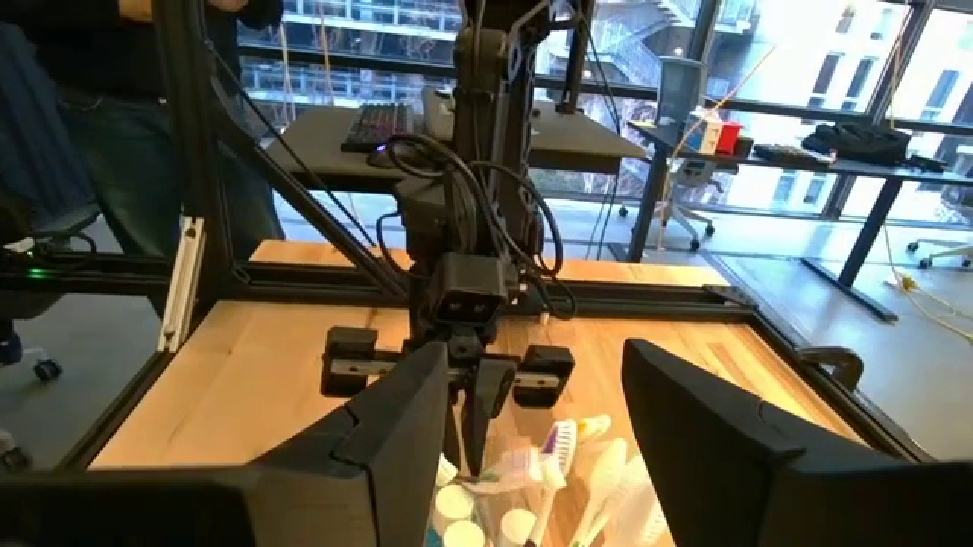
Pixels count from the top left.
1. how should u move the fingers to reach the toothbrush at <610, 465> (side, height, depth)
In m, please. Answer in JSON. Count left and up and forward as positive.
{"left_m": -0.044, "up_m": -0.114, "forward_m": 0.093}
